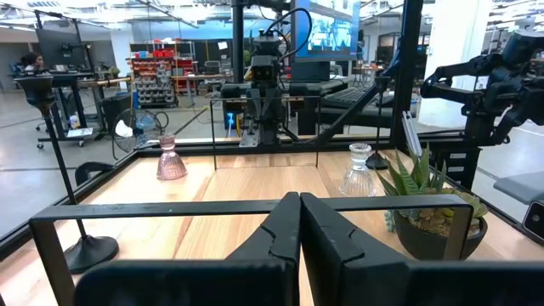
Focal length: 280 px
Operator: Say which is more distant from the camera: the spot at (87, 76) or the spot at (304, 144).
Robot: spot at (87, 76)
Operator: Range to the spot at (311, 266)? [m]
Robot: 0.085
Operator: Judge whether the spot at (146, 94) lies more than 2 m away from the camera. Reply YES or NO.
Robot: YES
